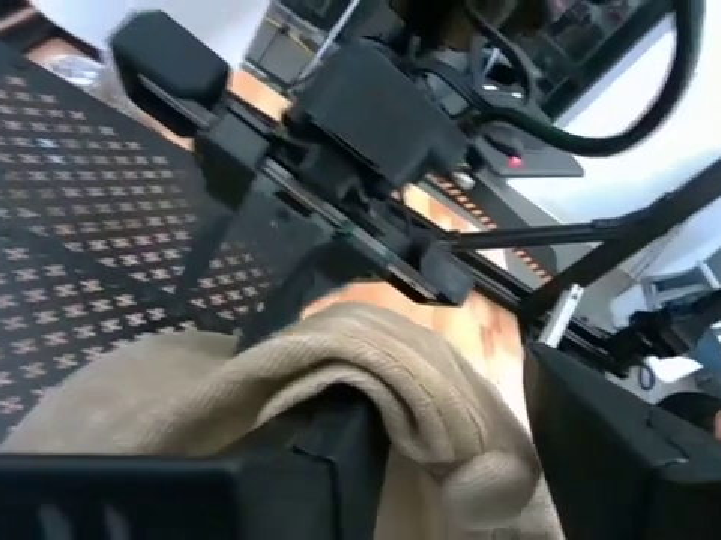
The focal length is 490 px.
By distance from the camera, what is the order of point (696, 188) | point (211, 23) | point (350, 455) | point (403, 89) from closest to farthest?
1. point (350, 455)
2. point (403, 89)
3. point (211, 23)
4. point (696, 188)

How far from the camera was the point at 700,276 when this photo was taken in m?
2.35

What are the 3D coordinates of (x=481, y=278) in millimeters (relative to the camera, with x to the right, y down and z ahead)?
(190, 13, 749)

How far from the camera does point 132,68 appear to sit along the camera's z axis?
19.6 centimetres

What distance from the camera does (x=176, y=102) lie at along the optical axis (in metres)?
0.21

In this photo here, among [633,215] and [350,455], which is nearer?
[350,455]

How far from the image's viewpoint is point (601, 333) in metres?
0.88

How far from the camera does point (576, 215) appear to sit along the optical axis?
11.331ft

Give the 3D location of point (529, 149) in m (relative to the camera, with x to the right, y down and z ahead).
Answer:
(0.403, -0.288, 1.127)

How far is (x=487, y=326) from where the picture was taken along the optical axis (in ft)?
2.33

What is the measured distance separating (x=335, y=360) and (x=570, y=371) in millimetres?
40

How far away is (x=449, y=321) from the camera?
26.04 inches

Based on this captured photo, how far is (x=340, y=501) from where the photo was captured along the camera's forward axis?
62mm

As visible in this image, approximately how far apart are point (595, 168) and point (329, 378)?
11.845 ft

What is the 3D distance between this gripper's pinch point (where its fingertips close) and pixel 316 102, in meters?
0.12

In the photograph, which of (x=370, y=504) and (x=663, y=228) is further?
(x=663, y=228)

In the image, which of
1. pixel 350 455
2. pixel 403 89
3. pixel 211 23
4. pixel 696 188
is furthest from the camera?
pixel 696 188

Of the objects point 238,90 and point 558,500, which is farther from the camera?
point 238,90

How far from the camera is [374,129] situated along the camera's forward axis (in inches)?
7.31

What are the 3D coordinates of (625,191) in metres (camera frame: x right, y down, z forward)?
(1.866, -0.557, 3.259)

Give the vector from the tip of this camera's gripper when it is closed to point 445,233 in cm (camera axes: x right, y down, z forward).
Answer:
(10.4, -7.4, 59.5)

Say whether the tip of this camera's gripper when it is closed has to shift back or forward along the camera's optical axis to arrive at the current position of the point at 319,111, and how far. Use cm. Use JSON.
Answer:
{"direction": "forward", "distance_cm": 7.8}

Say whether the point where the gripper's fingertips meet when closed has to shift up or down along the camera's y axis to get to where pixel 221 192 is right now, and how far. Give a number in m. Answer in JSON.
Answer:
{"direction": "up", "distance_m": 0.055}

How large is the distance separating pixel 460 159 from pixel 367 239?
6.3cm

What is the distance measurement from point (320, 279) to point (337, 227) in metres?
0.03

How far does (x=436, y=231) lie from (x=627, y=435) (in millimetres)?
659
